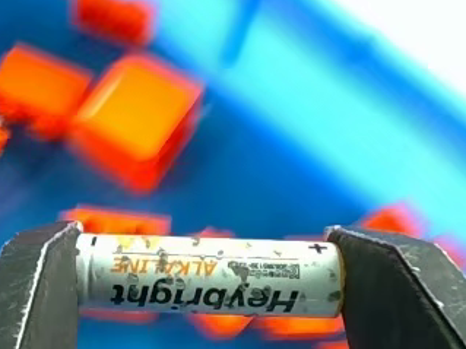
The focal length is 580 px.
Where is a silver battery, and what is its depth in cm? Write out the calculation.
Position in the image: (208, 278)
Opposite edges: (207, 313), (210, 238)
Span in pixels = sqrt((210 - 207)**2 + (313 - 238)**2) = 75 px
Physical span ~ 1.3 cm
Distance = focal length * physical span / span in pixels = 580 * 1.3 / 75 = 10.1 cm
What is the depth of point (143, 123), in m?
0.18
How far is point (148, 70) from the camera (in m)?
0.19
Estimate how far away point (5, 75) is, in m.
0.19
